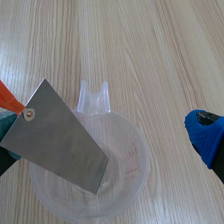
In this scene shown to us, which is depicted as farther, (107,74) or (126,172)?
(107,74)

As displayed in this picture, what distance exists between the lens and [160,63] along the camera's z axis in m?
0.32

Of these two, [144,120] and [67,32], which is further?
[67,32]

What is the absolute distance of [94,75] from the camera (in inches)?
11.59

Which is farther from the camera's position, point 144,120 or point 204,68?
point 204,68

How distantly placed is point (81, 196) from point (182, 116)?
18.5cm

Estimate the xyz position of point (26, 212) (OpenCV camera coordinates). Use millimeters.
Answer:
(-95, 112, 212)

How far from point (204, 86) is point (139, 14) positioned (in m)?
0.20

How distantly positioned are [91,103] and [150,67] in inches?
4.88

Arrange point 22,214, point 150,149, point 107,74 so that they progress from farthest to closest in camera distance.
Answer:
point 107,74, point 150,149, point 22,214

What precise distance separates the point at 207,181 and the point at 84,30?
1.042ft

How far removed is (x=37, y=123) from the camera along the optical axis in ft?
0.33

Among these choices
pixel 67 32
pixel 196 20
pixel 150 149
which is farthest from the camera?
pixel 196 20

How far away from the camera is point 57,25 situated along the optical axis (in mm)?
329

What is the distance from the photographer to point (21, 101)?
265mm

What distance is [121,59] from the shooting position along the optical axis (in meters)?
0.31

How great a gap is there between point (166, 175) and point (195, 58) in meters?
0.23

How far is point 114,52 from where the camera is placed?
12.54 inches

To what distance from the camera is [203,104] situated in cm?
29.3

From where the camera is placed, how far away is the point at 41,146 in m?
0.10

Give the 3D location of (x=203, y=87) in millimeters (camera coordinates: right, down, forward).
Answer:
(161, -44, 308)

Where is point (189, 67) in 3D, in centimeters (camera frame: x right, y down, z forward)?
(14.2, -8.2, 32.3)

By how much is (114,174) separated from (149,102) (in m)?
0.12
